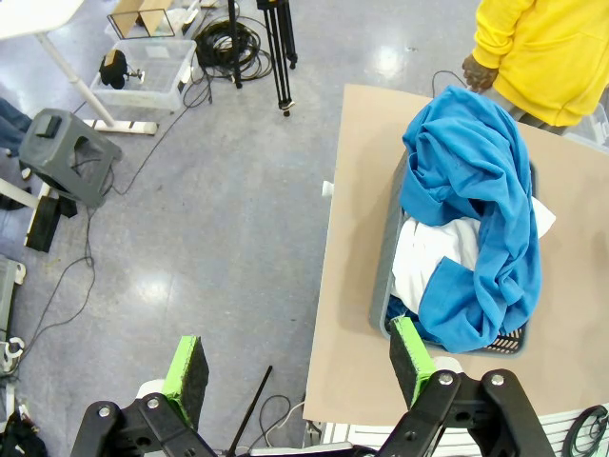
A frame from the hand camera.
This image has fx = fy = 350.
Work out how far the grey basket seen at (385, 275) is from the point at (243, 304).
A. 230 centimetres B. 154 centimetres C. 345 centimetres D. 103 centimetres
D. 103 centimetres

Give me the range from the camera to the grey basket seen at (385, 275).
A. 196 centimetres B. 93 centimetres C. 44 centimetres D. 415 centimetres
C. 44 centimetres

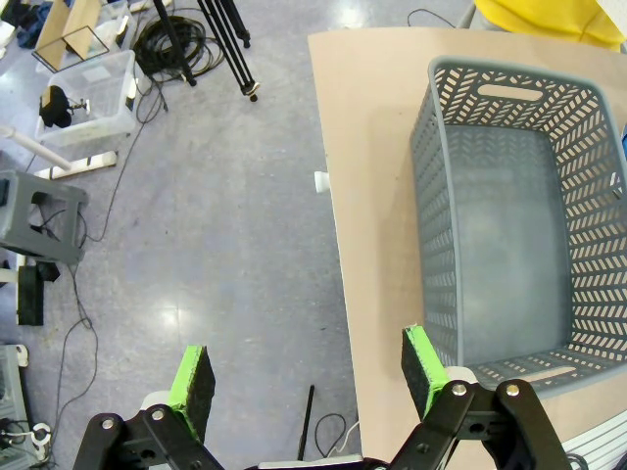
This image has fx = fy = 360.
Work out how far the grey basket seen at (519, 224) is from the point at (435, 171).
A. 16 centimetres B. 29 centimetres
A. 16 centimetres

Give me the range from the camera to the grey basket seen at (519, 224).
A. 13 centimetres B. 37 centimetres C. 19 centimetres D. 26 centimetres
B. 37 centimetres

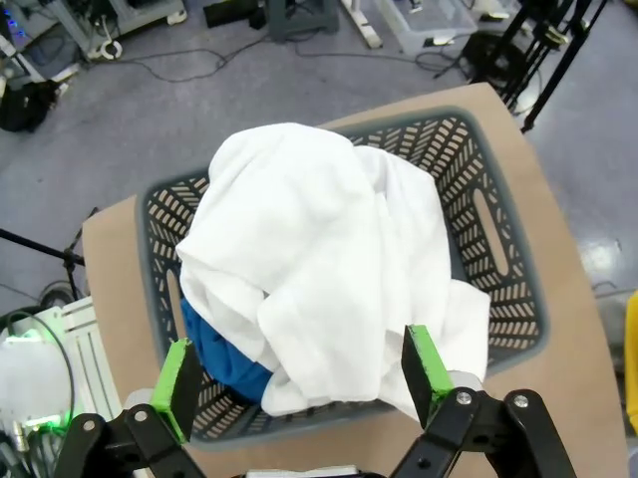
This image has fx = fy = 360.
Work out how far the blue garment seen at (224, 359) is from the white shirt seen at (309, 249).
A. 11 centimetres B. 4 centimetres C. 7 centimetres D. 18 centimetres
A. 11 centimetres

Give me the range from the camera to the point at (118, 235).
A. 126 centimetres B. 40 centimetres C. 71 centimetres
B. 40 centimetres

